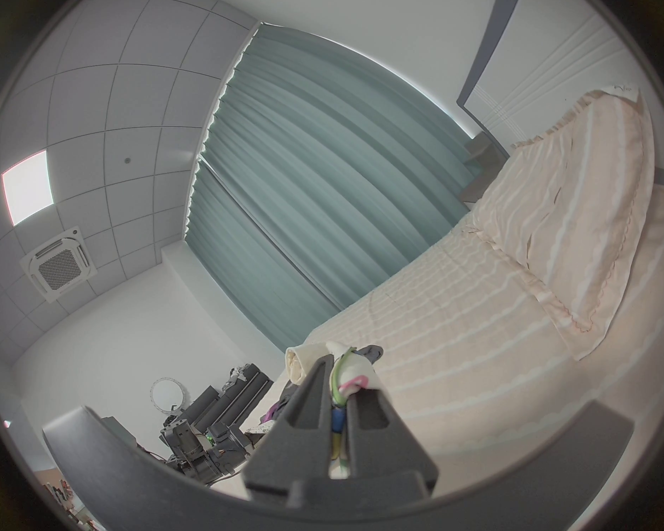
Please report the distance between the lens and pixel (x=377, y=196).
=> around 1.26 m
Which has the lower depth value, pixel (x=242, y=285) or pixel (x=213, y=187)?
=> pixel (x=213, y=187)
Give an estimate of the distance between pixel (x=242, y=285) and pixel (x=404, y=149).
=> around 2.46 m
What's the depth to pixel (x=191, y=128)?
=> around 1.43 m
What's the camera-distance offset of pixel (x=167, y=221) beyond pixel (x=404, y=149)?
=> around 1.09 m
